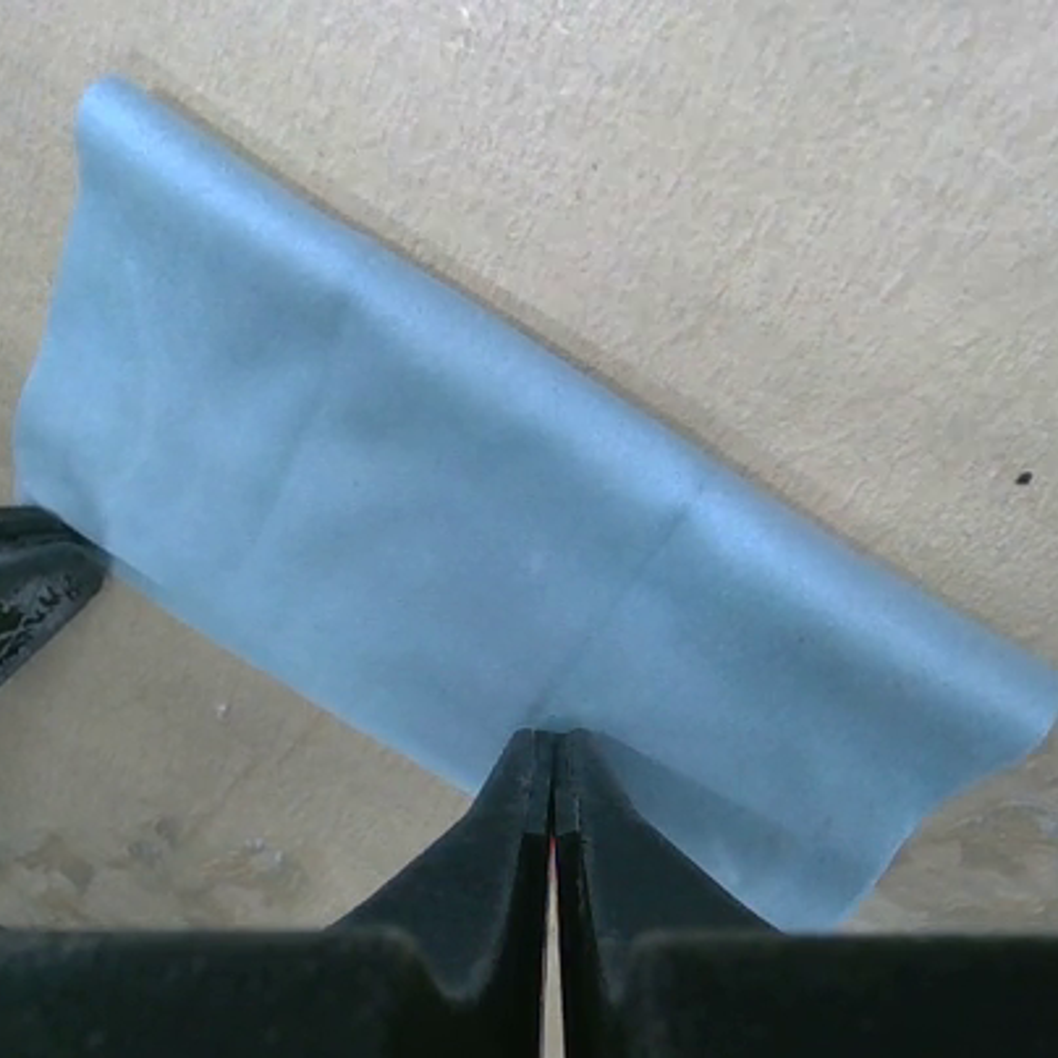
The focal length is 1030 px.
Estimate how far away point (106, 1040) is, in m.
0.032
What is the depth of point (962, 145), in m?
0.110
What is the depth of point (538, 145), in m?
0.120
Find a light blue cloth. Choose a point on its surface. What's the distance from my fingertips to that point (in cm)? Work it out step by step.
Where the fingertips would meet: at (554, 751), depth ≈ 15.0 cm
Light blue cloth: at (320, 451), depth ≈ 14.0 cm
Ahead = object depth - fingertip depth = 14.0 - 15.0 = -1.0 cm
Right of the fingertips ≈ -3.2 cm
Down from the fingertips ≈ -4.2 cm
Straight-line distance = sqrt(ahead^2 + right^2 + down^2) = sqrt((-1.0)^2 + (-3.2)^2 + (-4.2)^2) = 5.4 cm
